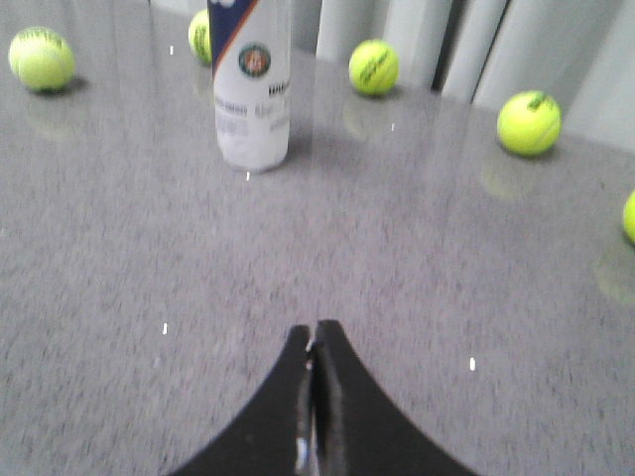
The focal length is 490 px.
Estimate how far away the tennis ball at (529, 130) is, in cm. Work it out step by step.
True size ≈ 7.1 cm
Edges: (529, 91), (529, 155)
Size in pixels = 155 - 91 = 64 px
Distance = focal length · true size / size in pixels = 490 · 7.1 / 64 = 54.4 cm
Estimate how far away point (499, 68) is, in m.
0.64
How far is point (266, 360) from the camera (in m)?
0.32
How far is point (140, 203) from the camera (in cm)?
44.2
